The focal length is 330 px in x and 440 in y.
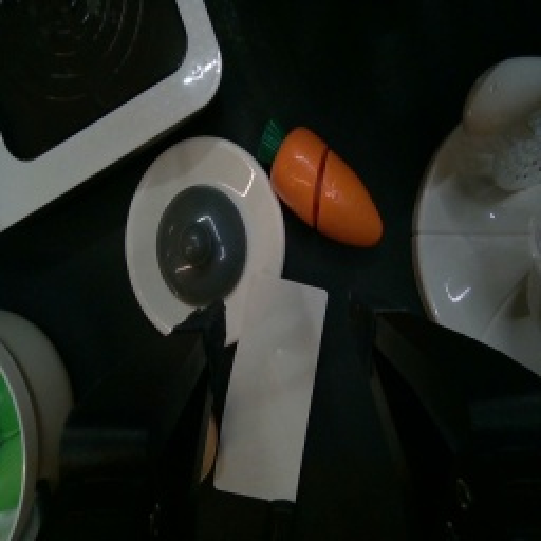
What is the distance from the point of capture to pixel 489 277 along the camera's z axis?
0.24 metres

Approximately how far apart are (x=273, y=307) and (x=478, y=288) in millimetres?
150

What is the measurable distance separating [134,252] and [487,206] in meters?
0.27

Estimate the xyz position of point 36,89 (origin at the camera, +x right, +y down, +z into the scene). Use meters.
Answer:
(-0.164, -0.094, 0.229)

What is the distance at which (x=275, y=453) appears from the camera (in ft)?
0.75

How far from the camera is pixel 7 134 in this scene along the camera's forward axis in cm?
22.9

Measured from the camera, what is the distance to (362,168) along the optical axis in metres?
0.26

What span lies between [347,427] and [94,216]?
0.768 feet

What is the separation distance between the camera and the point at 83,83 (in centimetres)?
22.9

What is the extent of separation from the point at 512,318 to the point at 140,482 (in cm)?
26.2

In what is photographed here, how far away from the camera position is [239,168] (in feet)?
0.83

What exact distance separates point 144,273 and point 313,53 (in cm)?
19.0

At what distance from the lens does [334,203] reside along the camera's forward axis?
0.727ft

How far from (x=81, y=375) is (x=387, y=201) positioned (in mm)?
261

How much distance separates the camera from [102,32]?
0.23 meters

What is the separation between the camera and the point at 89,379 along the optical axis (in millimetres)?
257

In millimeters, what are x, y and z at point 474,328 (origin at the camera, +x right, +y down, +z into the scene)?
(145, 32, 237)

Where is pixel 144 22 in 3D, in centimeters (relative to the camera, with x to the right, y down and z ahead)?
(-8.8, -12.8, 22.7)
